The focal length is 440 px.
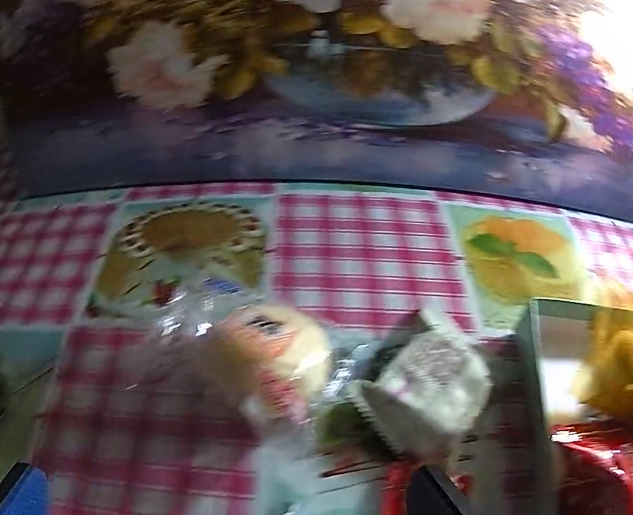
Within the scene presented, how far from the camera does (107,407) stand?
0.205 m

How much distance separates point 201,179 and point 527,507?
1.033 feet

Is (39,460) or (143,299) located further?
(143,299)

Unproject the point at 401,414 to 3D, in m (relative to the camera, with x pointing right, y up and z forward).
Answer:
(0.042, -0.070, 0.193)

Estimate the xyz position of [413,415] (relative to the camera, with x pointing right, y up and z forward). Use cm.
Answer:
(4.7, -7.0, 19.2)

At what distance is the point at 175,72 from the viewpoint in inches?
11.67

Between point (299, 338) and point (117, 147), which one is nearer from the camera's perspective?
point (299, 338)

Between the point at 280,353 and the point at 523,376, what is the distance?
142 millimetres

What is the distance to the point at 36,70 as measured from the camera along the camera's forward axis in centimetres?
28.3

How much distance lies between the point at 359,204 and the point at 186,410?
19.3 centimetres

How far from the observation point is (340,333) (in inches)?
9.64

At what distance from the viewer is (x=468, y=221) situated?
32.1 cm

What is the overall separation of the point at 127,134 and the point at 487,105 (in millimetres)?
278

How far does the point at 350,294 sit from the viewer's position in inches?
10.41

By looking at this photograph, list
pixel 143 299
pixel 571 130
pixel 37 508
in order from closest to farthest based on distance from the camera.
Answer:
1. pixel 37 508
2. pixel 143 299
3. pixel 571 130

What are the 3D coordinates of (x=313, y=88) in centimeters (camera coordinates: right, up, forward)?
(0.2, 12.3, 30.7)

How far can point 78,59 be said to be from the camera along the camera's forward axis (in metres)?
0.284

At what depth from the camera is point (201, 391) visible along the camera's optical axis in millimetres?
216

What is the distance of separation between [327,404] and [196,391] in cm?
6.9

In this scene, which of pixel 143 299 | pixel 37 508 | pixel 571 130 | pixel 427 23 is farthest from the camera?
pixel 571 130

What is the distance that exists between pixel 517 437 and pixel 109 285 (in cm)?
26.3

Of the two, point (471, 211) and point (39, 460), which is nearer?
point (39, 460)

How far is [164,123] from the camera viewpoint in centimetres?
31.6
